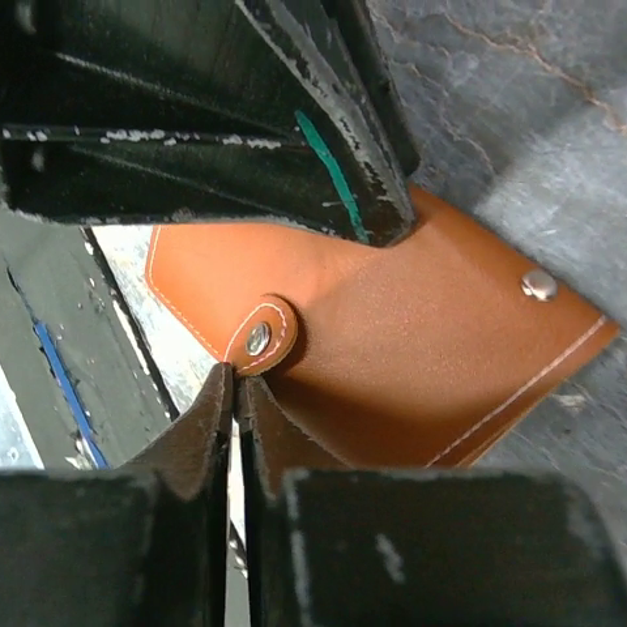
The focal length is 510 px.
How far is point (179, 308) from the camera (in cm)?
16.6
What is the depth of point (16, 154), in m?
0.08
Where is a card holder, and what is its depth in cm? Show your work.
Location: (414, 354)
Edge pixels: (218, 360), (590, 304)
Size in the image = sqrt((590 - 218)**2 + (360 - 304)**2) = 376 px
Real size ~ 9.3 cm
Distance from the camera = focal length * real size / size in the image = 510 * 9.3 / 376 = 12.6 cm
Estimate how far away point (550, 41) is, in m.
0.10
